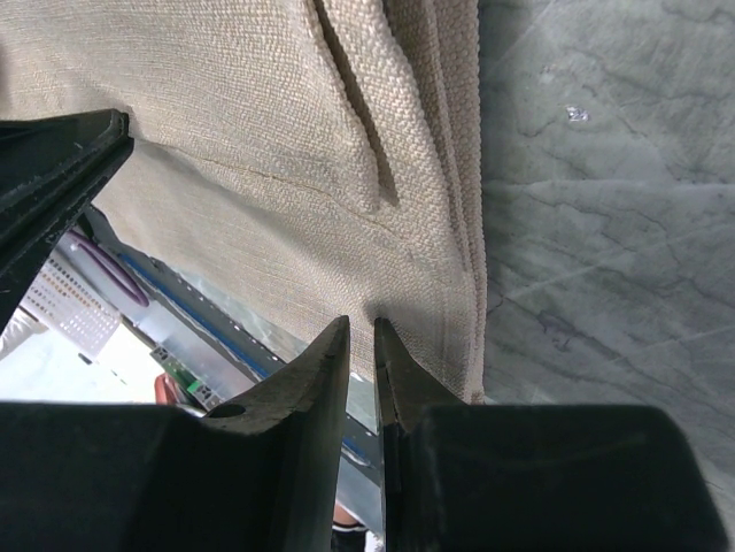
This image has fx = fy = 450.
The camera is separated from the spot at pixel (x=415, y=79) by 7.3 cm.
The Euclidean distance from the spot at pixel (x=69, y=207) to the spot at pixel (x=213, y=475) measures 13.6 cm.
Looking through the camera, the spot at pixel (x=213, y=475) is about 4.3 cm away.
